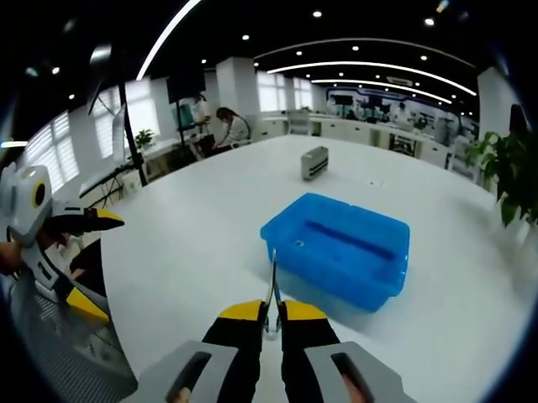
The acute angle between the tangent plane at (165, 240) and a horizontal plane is 0 deg.
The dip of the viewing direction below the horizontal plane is 30 deg.
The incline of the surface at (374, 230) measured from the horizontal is 82 deg.
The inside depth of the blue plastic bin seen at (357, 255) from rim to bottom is 5.1 cm.
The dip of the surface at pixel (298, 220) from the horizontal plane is 83 deg.
